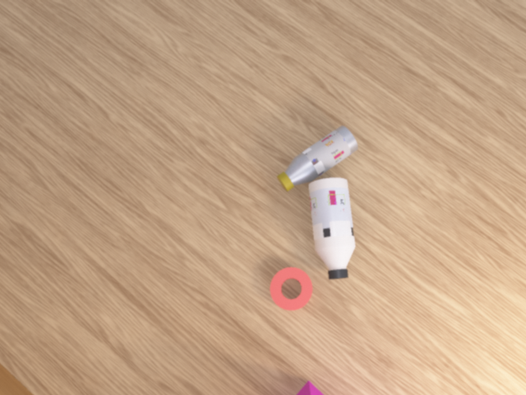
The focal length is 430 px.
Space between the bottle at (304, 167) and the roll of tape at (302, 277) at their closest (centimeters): 11.9 centimeters
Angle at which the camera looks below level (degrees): 76°
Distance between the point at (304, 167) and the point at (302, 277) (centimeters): 17.0 centimeters
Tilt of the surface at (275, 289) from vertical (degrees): 89°
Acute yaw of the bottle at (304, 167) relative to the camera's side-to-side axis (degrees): 35°
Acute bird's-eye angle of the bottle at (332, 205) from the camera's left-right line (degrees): 86°
